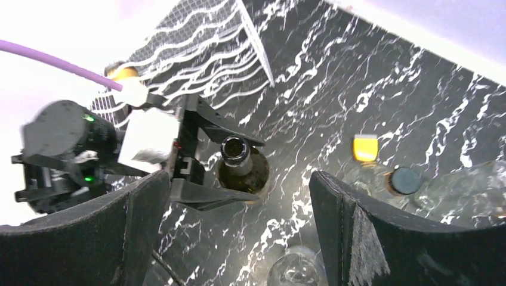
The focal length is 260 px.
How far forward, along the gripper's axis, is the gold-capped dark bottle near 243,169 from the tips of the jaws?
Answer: The gold-capped dark bottle near 243,169 is 8.7cm ahead.
